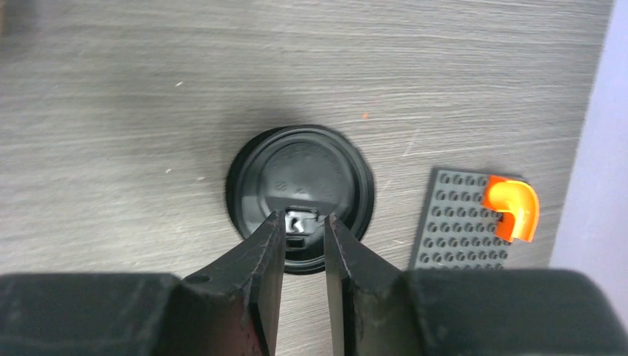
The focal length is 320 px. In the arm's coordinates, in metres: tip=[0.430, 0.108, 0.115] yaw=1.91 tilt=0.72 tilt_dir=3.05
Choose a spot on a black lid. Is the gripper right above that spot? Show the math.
Black lid: pixel (299, 172)
Where the gripper would land: (274, 193)
Error right in the image ≈ 0.016 m
Error up in the image ≈ 0.012 m
Image right, in the arm's axes = (cos(yaw), sin(yaw)) = (cos(1.91), sin(1.91)) = (-0.333, 0.943)
Image up, in the arm's axes = (-sin(yaw), cos(yaw)) = (-0.943, -0.333)
Move = error right · image right + error up · image up = 0.016 · (-0.333, 0.943) + 0.012 · (-0.943, -0.333) = (-0.017, 0.011) m
Target = tip + move = (0.430, 0.108) + (-0.017, 0.011) = (0.413, 0.119) m
Distance to move = √((-0.017)² + 0.011²) = 0.02025 m
Lined up (within 0.02 m)? 0.02025 ≥ 0.02, so no
